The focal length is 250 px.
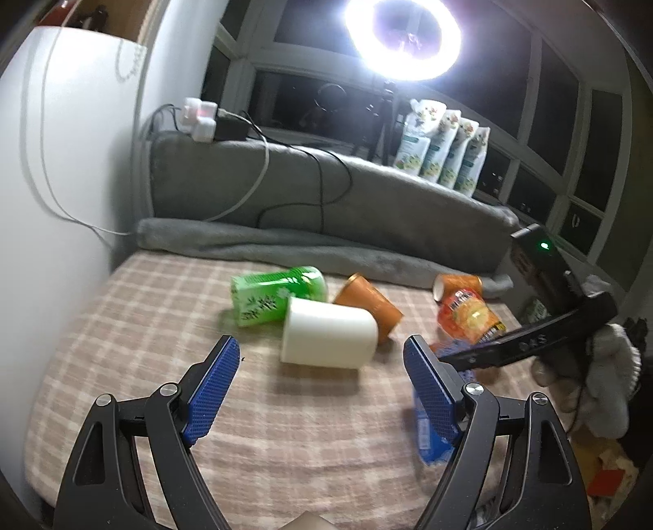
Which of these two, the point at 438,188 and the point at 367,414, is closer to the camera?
the point at 367,414

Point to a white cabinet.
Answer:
(81, 149)

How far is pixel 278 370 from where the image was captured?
0.257 meters

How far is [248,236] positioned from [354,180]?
0.675 feet

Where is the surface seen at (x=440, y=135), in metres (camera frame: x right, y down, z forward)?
(0.313, -0.358, 0.539)

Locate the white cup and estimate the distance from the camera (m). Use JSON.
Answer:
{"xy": [329, 336], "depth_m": 0.242}

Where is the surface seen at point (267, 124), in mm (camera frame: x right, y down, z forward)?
(-253, -688, 1012)

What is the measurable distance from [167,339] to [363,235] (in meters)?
0.375

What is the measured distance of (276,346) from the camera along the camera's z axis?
0.286 metres

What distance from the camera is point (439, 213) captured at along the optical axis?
1.498 ft

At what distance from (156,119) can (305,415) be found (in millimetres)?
566

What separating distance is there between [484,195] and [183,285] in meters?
1.571

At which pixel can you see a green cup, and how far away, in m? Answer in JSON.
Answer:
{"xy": [278, 294], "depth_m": 0.293}

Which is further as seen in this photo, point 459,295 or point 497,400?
point 459,295

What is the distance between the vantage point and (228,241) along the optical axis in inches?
15.98

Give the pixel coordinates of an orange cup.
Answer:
(369,308)

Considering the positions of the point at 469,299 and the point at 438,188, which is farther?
the point at 438,188

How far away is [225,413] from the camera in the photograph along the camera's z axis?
0.642 feet

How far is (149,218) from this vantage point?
0.365m

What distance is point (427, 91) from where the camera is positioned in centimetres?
91.5

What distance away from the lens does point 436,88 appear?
36.22 inches

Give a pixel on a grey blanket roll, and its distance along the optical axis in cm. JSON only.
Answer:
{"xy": [285, 244], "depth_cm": 43.7}
